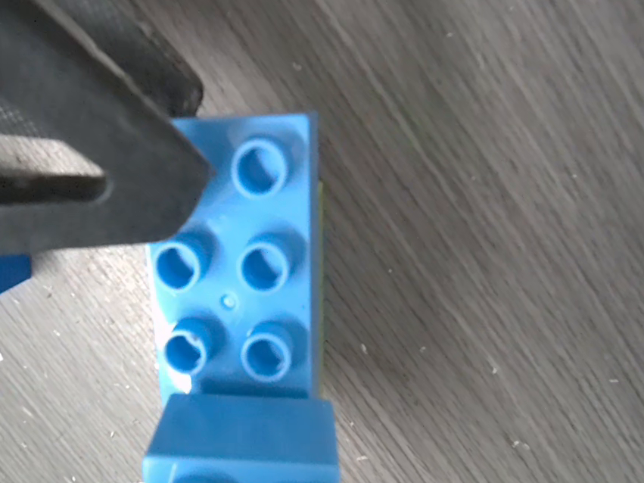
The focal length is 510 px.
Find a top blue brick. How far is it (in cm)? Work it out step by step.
Pixel: (238, 272)
Opposite edges: (151, 259), (320, 255)
Apparent size = sqrt((320 - 151)**2 + (259 - 255)**2) = 169 px
Real size ~ 2.9 cm
Distance = focal length * real size / apparent size = 510 * 2.9 / 169 = 8.8 cm
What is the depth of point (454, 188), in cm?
13.9
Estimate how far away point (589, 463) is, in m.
0.152
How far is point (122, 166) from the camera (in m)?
0.072
